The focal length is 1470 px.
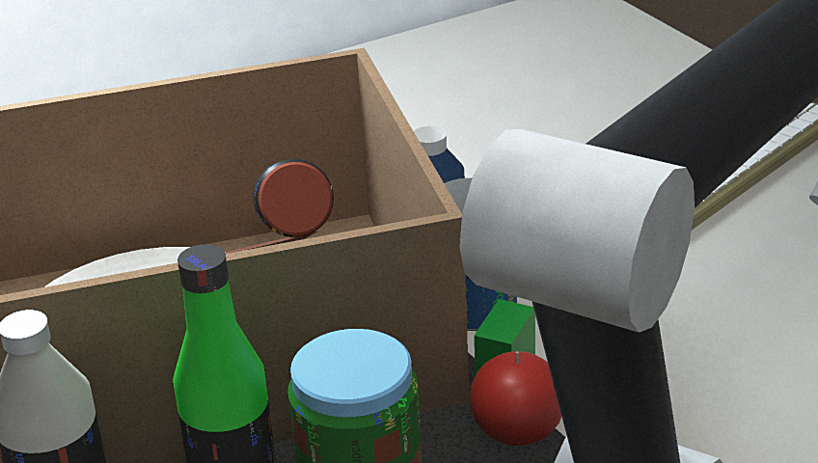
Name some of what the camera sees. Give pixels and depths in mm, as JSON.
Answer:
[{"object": "jar", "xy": [293, 198], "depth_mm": 1148}]

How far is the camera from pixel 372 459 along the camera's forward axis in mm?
968

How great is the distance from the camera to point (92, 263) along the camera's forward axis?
1293mm

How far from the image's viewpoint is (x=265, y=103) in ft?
4.25

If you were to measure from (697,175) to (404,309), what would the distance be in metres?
0.40

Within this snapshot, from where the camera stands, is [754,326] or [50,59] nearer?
[754,326]

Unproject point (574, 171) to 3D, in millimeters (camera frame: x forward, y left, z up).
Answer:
(665, -75, 27)

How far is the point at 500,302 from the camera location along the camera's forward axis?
1.18 meters

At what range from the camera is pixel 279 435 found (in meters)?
1.11

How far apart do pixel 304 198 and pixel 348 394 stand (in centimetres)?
24.3

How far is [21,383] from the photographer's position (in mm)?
929

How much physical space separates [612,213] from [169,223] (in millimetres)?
749

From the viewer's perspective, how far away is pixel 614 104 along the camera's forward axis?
1.56 metres

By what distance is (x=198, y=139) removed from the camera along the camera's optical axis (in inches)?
51.01

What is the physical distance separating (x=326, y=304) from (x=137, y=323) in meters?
0.14

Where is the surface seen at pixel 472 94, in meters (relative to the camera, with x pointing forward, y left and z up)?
(1.592, -0.068, 0.149)

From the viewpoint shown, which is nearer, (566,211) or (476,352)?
(566,211)
